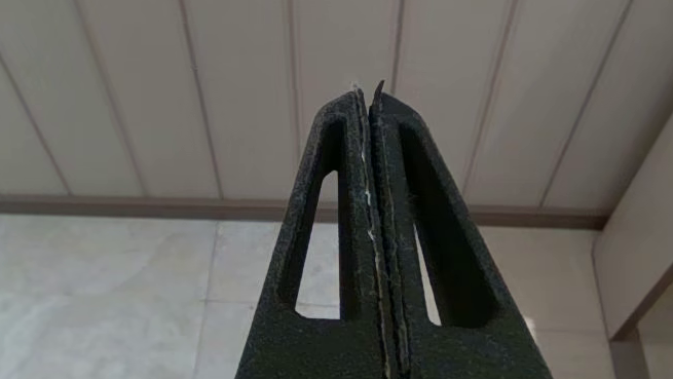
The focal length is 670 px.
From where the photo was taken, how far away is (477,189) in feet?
3.414

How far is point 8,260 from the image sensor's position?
1.050 meters

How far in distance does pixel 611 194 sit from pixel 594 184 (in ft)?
0.144

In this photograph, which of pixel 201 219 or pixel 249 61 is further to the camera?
pixel 201 219

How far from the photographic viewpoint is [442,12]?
722mm

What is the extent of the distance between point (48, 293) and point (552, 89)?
0.805 meters

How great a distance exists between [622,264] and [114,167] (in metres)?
0.762

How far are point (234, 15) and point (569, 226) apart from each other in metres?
0.680

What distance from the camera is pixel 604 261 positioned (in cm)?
102.9

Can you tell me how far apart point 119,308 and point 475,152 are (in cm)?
59.0

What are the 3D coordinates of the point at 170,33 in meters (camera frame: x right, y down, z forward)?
(-0.198, -0.181, 0.745)

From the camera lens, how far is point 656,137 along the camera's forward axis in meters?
0.904

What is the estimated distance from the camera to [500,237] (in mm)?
1092

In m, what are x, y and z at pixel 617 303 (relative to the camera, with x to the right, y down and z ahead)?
(0.395, 0.163, 0.968)

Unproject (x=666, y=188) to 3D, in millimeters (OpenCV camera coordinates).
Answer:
(400, -1, 825)

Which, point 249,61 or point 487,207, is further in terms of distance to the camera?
point 487,207

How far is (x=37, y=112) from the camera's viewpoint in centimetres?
87.5

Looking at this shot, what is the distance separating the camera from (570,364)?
0.991 metres

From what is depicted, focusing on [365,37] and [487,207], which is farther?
[487,207]

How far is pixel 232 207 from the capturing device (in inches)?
42.66

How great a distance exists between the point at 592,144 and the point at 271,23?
482mm
